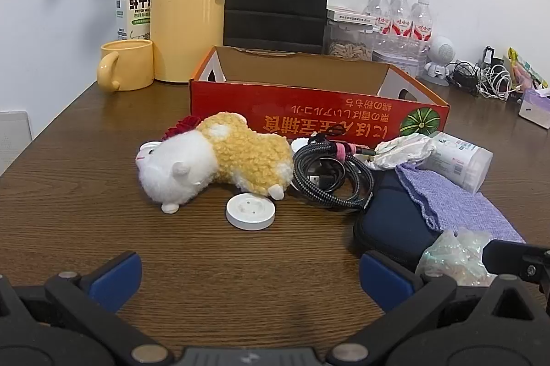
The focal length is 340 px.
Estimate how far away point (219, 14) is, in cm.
57.6
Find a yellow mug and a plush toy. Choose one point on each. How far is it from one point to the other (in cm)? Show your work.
Yellow mug: at (127, 62), depth: about 53.6 cm
Plush toy: at (221, 150), depth: about 29.8 cm
Difference in the image plane: about 24.6 cm
Depth difference = 53.6 - 29.8 = 23.8 cm
Straight-line distance = sqrt(difference in the image plane^2 + depth difference^2) = sqrt(24.6^2 + 23.8^2) = 34.2 cm
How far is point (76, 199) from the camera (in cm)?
29.3
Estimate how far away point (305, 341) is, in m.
0.190
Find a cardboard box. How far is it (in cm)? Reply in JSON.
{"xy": [292, 95], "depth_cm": 38.3}
